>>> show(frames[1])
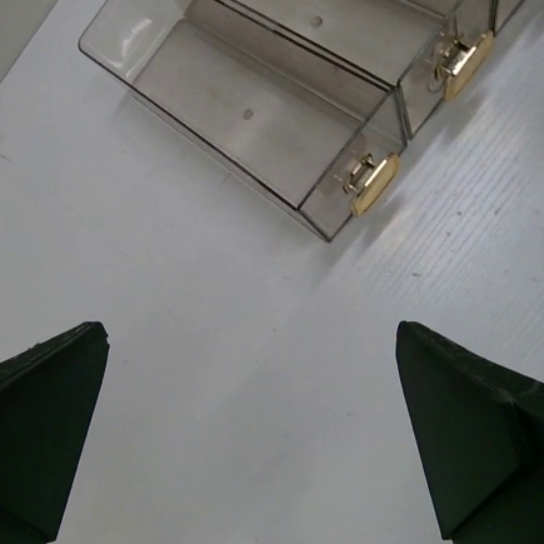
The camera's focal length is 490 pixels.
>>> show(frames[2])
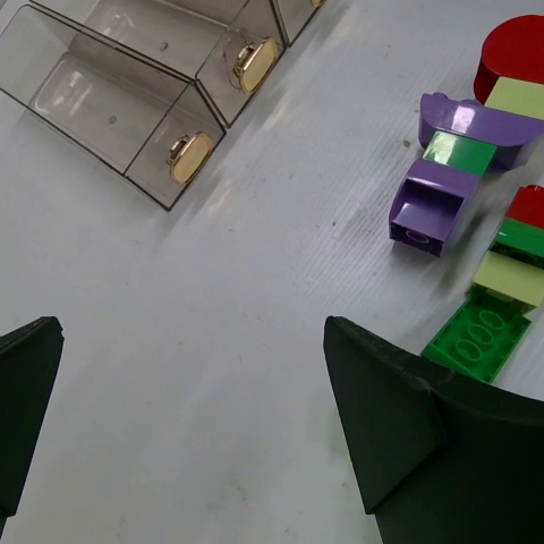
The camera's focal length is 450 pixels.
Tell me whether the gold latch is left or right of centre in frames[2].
left

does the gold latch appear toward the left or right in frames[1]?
right

